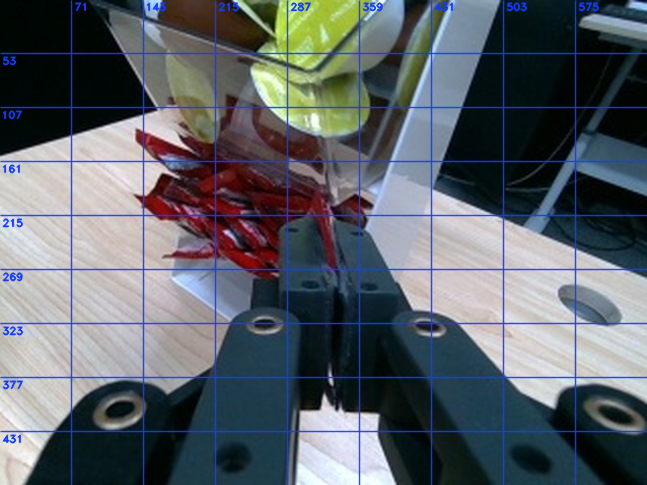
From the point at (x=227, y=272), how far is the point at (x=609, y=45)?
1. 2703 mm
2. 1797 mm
2. 1797 mm
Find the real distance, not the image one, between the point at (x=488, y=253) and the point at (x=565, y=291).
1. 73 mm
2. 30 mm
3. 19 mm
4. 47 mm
1. 73 mm
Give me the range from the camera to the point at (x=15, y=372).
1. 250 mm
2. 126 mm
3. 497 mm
1. 250 mm
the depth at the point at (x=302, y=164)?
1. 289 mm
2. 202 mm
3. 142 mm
2. 202 mm
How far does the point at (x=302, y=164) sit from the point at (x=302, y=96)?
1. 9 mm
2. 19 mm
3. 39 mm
3. 39 mm
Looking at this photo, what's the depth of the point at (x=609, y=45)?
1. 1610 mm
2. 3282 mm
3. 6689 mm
1. 1610 mm
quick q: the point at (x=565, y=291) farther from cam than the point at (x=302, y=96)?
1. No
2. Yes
2. Yes
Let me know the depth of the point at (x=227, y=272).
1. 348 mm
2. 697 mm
1. 348 mm
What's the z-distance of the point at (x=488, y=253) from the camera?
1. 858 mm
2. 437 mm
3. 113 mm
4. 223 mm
2. 437 mm
